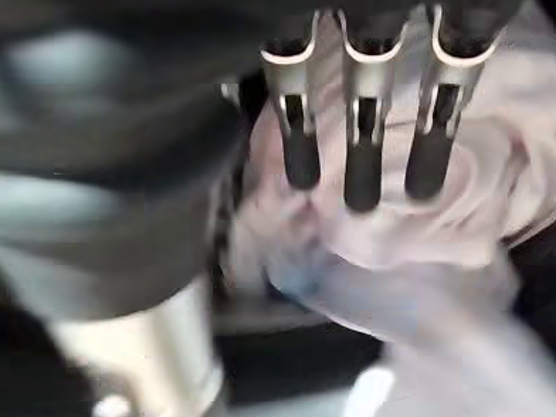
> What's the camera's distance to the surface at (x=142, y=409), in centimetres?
Roughly 17.1 centimetres.
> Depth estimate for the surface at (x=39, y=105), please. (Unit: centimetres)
6.9 centimetres.
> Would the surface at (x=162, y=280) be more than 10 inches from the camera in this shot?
Nope.
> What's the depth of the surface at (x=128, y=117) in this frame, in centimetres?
About 7.6 centimetres from the camera.
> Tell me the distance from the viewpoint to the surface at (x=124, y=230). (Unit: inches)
About 4.0 inches.
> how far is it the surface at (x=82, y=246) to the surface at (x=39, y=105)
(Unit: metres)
Approximately 0.041 metres.
